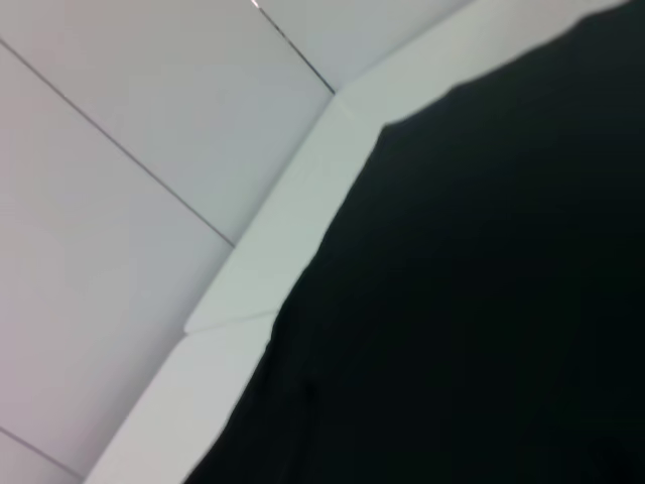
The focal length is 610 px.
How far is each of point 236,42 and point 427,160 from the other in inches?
20.85

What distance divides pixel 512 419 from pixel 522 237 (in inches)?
6.00

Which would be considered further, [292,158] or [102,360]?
[292,158]

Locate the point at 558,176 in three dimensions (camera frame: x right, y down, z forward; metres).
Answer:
(0.175, -0.051, 0.467)

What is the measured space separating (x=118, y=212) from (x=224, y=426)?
425mm

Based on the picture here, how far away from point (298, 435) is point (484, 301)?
0.577ft

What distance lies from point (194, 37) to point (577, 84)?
0.652 metres

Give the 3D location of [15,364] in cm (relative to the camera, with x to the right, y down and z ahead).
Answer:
(-39.1, 15.1, 77.1)

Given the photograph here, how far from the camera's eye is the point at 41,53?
2.739ft

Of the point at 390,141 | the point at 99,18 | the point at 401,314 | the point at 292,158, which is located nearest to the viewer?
the point at 401,314

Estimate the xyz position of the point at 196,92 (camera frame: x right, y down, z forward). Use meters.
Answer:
(-0.211, -0.242, 0.980)

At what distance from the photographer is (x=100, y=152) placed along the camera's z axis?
34.28 inches

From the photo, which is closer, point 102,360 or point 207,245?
point 102,360

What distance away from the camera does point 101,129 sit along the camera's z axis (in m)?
0.876

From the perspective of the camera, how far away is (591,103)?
19.90 inches

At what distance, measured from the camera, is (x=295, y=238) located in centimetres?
79.2

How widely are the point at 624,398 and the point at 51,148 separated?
0.767 metres

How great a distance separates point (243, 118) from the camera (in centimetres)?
103.3

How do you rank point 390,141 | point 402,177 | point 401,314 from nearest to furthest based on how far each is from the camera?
point 401,314 < point 402,177 < point 390,141

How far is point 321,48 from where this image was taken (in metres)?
1.103

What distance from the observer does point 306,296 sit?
63.5cm

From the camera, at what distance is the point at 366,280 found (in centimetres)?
57.1

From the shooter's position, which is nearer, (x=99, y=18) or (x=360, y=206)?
(x=360, y=206)
